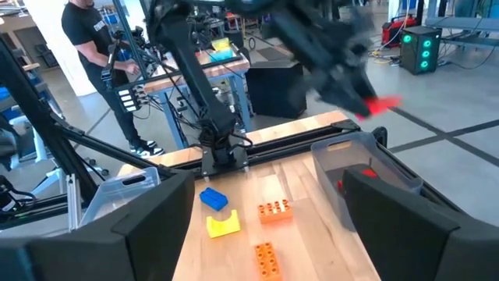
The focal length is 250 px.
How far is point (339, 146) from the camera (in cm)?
59.3
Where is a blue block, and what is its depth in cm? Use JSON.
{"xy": [212, 197], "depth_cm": 57.0}
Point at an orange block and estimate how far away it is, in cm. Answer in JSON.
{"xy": [276, 211], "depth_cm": 49.4}
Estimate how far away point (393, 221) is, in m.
0.076
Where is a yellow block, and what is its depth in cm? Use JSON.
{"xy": [219, 229], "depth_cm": 50.4}
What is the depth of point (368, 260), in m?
0.393
